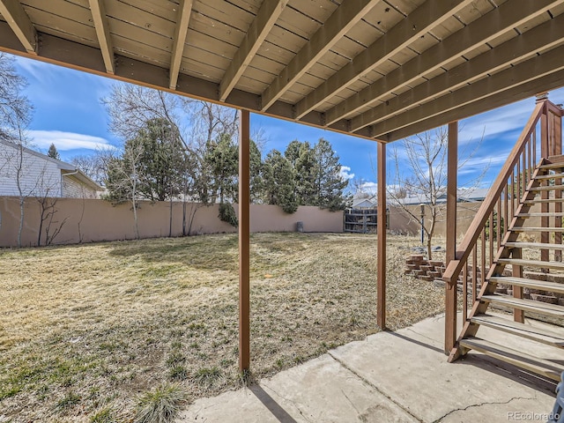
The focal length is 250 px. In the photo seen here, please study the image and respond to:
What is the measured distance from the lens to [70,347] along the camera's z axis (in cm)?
231

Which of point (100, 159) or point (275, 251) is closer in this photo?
point (275, 251)

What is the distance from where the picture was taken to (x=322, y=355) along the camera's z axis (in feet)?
6.95

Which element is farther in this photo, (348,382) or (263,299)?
(263,299)

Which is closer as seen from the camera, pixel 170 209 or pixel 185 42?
pixel 185 42

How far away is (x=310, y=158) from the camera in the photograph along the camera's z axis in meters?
15.4

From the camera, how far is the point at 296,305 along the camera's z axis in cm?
337

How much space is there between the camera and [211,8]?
119 cm

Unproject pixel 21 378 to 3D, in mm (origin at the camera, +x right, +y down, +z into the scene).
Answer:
(-1923, 1233, 1843)

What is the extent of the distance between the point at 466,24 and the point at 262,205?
10274mm

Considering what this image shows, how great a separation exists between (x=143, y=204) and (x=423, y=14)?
9213 mm

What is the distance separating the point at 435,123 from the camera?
2326 millimetres

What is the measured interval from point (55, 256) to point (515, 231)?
813 centimetres

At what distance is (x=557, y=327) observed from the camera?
2609mm

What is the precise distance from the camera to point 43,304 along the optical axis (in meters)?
3.34

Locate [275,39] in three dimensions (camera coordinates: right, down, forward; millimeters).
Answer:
(-37, -973, 1409)

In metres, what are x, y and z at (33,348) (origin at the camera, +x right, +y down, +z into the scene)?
(-2.27, 1.25, 2.27)

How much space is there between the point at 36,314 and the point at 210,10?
391 cm

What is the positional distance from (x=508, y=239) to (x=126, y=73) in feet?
11.4

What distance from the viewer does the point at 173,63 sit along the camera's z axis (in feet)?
4.65

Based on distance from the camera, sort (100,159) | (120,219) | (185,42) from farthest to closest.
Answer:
(100,159), (120,219), (185,42)

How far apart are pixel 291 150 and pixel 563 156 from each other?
13.7m

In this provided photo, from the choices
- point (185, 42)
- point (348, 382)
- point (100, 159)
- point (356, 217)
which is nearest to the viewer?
point (185, 42)
